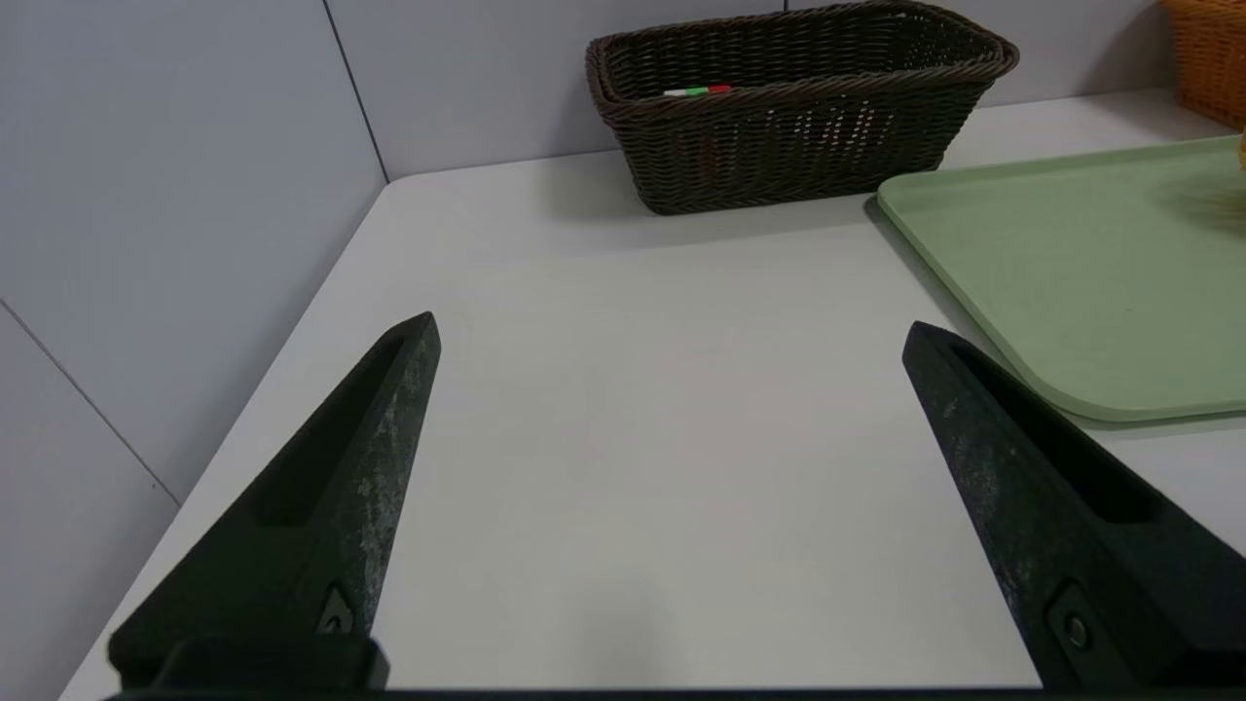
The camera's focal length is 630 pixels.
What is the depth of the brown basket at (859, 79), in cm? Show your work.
Actual size ≈ 25.9 cm
Edges: (611, 127), (994, 80)
Apparent size = √((994 - 611)² + (127 - 80)²) = 386 px
Distance = focal length · actual size / apparent size = 630 · 25.9 / 386 = 42.3 cm
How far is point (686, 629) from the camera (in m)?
0.234
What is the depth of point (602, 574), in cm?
25.6
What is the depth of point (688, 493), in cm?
28.4
